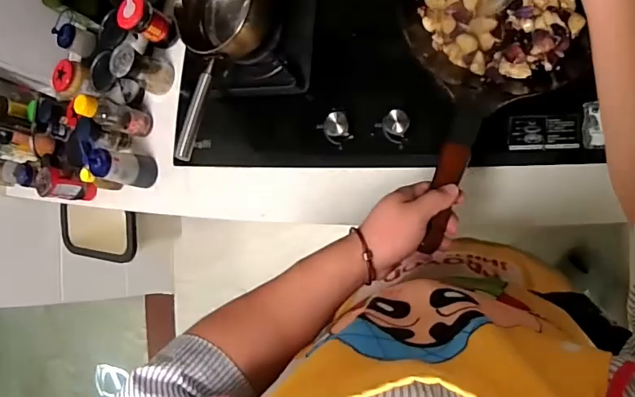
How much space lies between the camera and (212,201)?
92.4cm

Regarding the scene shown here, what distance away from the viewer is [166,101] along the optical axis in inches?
38.58

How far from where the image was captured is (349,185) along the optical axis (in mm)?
798

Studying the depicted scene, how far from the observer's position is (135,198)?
3.429 feet

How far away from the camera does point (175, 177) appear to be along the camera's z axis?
0.956m

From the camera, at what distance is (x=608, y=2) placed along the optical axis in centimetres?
35.3
